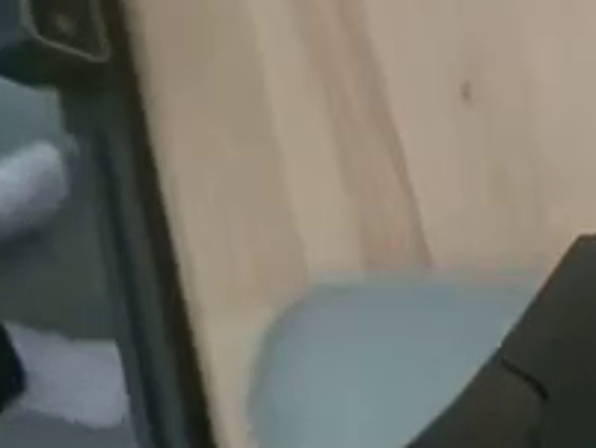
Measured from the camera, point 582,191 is 34.9 centimeters away.
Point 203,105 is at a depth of 41.0 centimeters.
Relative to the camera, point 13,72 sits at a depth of 38.4 centimeters.
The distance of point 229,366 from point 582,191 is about 15.2 centimeters.
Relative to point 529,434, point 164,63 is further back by 35.6 centimeters.
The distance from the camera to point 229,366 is 39.8 centimeters.
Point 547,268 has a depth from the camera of 35.3 centimeters.
